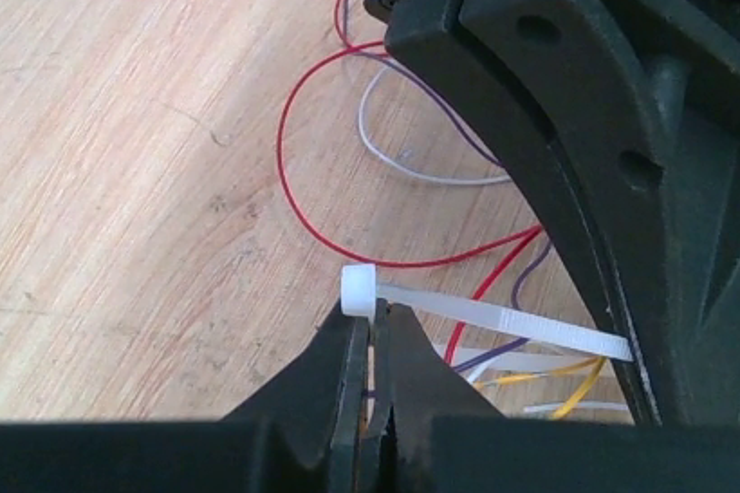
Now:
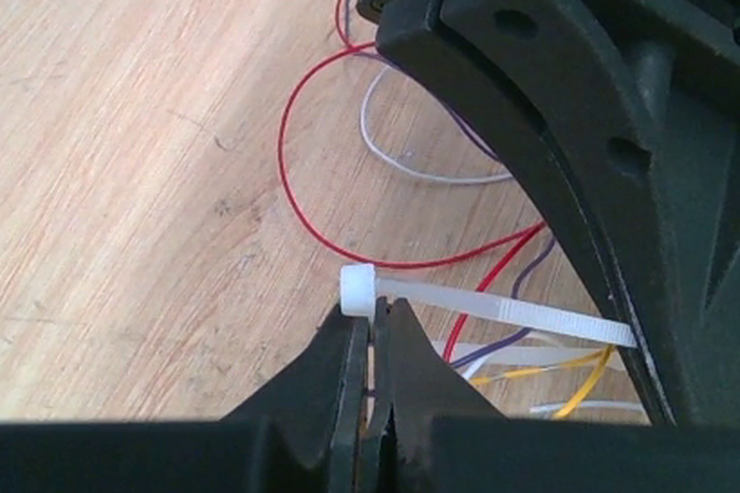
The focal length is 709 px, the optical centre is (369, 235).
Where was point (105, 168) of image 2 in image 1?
[99, 161]
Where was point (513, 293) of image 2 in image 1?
[512, 298]
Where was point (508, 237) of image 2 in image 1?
[504, 239]
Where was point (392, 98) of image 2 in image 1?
[390, 98]
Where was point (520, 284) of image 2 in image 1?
[518, 287]
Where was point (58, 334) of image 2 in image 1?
[50, 327]
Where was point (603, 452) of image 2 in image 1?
on the gripper
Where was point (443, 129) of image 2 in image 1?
[440, 130]
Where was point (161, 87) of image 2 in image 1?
[157, 81]
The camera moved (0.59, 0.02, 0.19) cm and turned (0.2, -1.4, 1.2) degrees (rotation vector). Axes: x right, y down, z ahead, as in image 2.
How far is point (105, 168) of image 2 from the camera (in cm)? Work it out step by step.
Same point in image 1: (99, 161)
Lens distortion: small
Without the rotation = (99, 161) rotated by (-0.2, 1.4, -1.2) degrees = (117, 170)
Shift in x = 117 - 105 = 12 px
Pixels from centre = 117 - 369 = -252 px
Depth = (focal length * move right - pixels from centre * move ahead) / shift = (709 * 0.59 - (-252) * 0.19) / 12 = (418.31 - (-47.88)) / 12 = 466.19 / 12 = 38.8 cm
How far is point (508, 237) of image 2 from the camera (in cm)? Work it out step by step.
Same point in image 1: (504, 239)
Lens distortion: small
Without the rotation = (504, 239) rotated by (-0.2, 1.4, -1.2) degrees = (522, 238)
Shift in x = 522 - 508 = 14 px
Pixels from centre = 522 - 369 = 153 px
Depth = (focal length * move right - pixels from centre * move ahead) / shift = (709 * 0.59 - 153 * 0.19) / 14 = (418.31 - 29.07) / 14 = 389.24 / 14 = 27.8 cm
